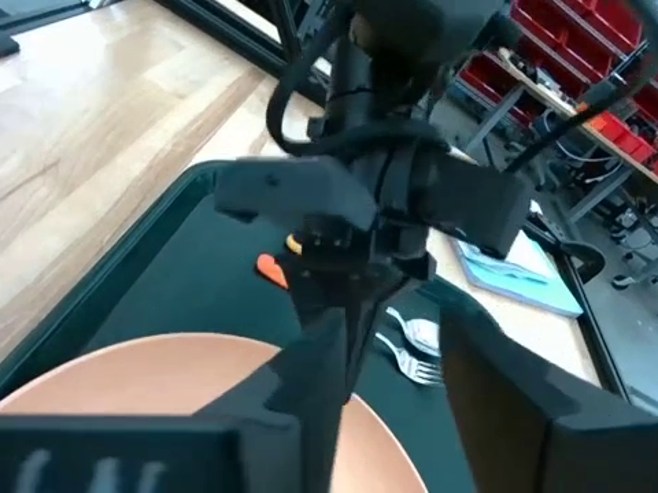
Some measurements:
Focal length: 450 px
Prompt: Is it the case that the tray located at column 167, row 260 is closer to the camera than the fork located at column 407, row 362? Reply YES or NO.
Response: YES

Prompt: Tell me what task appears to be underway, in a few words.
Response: Handling tableware on a tray

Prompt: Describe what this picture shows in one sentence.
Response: A black robot arm reaches over a dark green tray holding a peach-colored plate and some utensils, on a light wooden tabletop in a workshop-like room.

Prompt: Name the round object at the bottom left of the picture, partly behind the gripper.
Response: A peach-colored plate

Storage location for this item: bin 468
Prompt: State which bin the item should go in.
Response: The item should go in bin 468.

